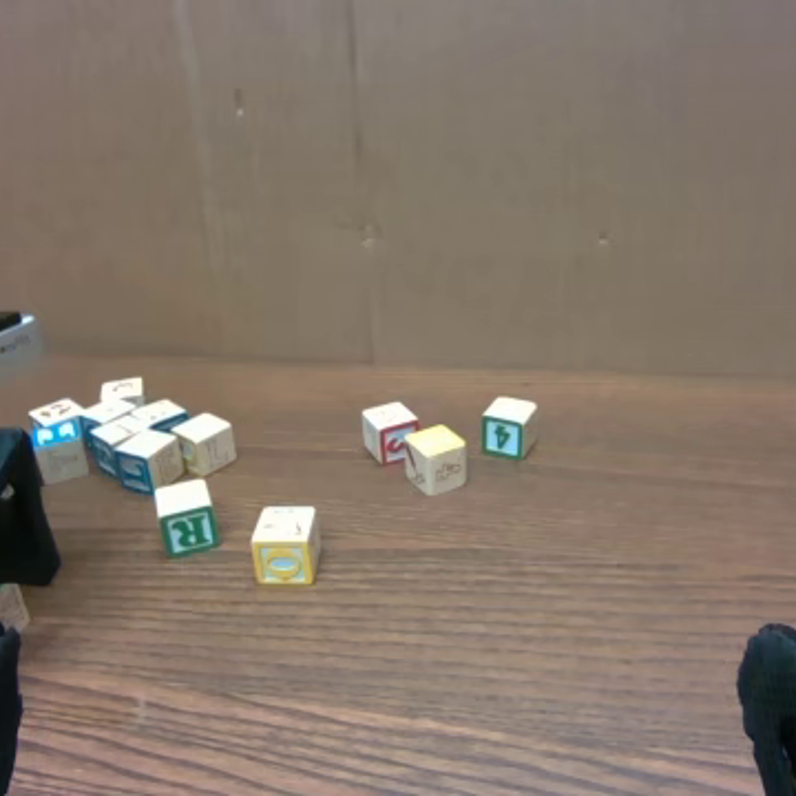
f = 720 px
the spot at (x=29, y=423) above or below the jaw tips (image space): above
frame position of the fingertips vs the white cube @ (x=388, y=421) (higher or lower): lower
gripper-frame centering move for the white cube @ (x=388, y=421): left by 9 mm, down by 145 mm
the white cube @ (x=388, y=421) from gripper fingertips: 388 mm
